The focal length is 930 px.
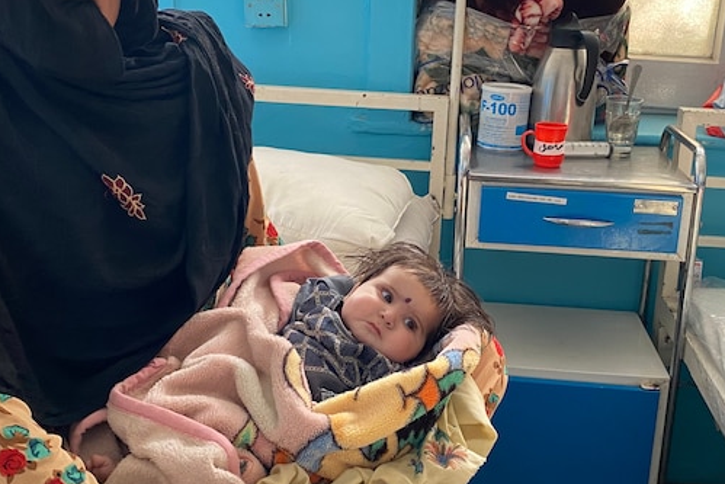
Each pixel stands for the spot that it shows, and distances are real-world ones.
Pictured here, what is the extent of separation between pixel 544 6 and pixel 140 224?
53.3 inches

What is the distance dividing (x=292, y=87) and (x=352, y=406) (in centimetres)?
133

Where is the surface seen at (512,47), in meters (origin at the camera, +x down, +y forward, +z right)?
(-0.49, 2.34, 0.38)

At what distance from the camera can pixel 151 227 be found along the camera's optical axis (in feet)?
4.36

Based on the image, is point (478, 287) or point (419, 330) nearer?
point (419, 330)

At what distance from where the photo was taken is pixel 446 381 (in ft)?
4.17

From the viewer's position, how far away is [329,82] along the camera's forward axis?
2.45 m

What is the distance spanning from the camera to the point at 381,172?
7.52 ft

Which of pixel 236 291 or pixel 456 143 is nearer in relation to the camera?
pixel 236 291

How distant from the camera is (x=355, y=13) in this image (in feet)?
7.85

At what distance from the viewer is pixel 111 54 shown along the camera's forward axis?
47.2 inches

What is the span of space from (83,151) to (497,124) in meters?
1.22

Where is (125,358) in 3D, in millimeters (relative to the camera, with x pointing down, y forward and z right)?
(161, 1308, -327)

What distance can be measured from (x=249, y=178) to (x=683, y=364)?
4.20ft

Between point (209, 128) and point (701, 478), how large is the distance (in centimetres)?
183

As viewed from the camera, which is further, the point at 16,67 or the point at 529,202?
the point at 529,202

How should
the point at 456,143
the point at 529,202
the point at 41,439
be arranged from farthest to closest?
the point at 456,143
the point at 529,202
the point at 41,439

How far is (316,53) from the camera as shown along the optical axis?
95.7 inches

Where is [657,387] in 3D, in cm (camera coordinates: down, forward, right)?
(33, 210, 67)

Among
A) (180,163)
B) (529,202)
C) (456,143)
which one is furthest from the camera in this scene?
(456,143)

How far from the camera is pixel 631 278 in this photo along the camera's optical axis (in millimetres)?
2534

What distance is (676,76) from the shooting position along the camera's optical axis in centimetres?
263

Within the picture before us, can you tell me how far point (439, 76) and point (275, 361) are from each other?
1.31m
